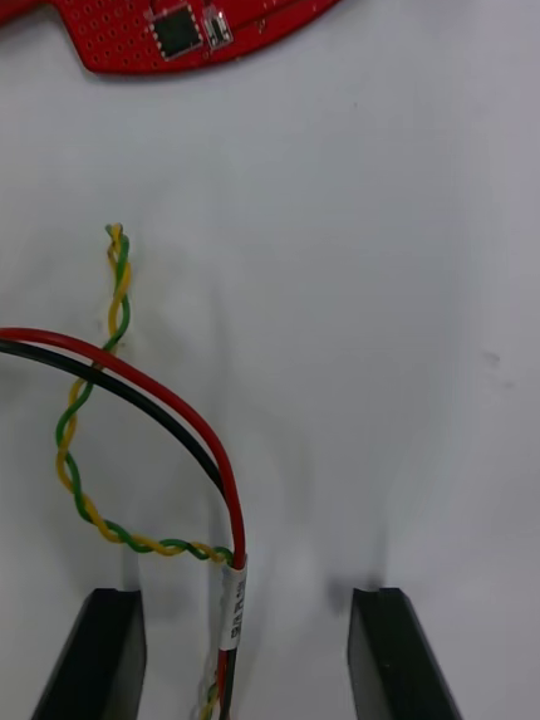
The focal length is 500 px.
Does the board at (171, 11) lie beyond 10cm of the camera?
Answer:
Nope.
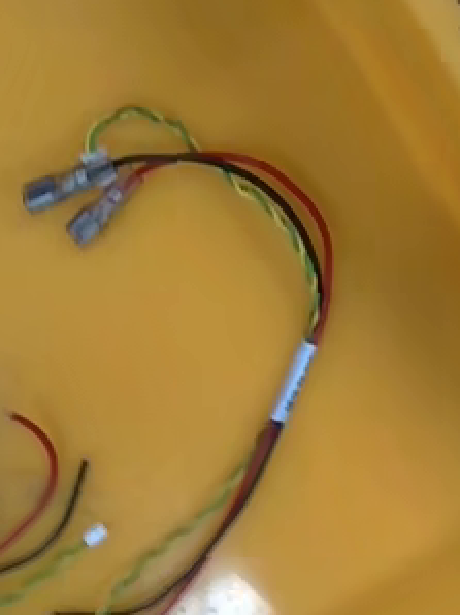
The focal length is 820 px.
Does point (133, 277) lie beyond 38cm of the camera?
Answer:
Nope.
